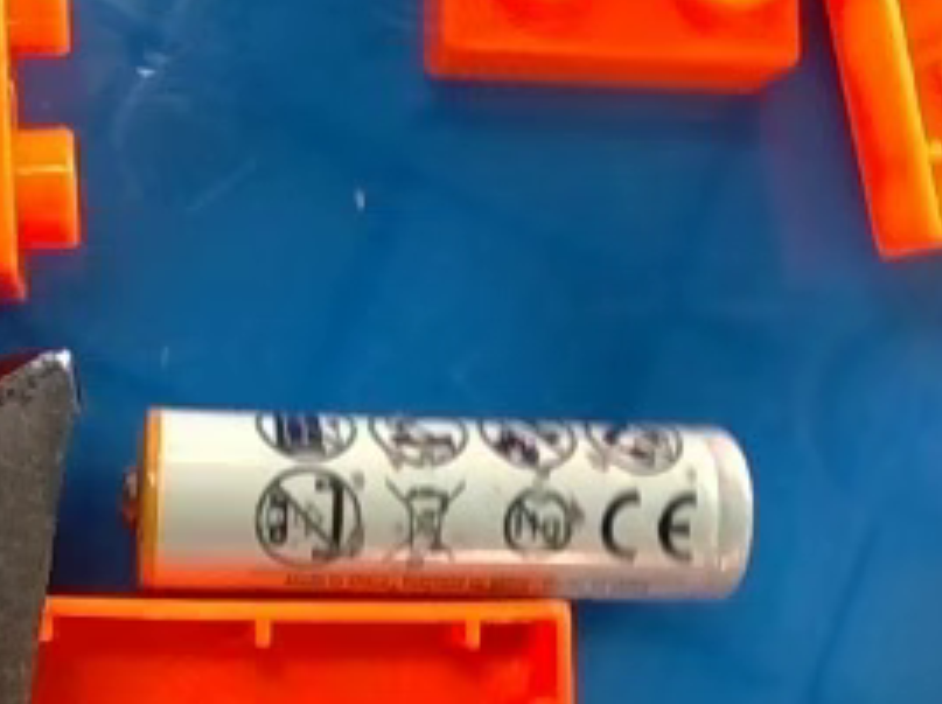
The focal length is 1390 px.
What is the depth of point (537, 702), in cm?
10.5
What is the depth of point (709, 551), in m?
0.11
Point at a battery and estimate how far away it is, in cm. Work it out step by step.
Position in the image: (316, 502)
Edges: (131, 499), (750, 510)
Size in the image = sqrt((750 - 131)**2 + (510 - 499)**2) = 619 px
Physical size ~ 4.9 cm
Distance from the camera = focal length * physical size / size in the image = 1390 * 4.9 / 619 = 11.0 cm
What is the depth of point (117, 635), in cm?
10.3
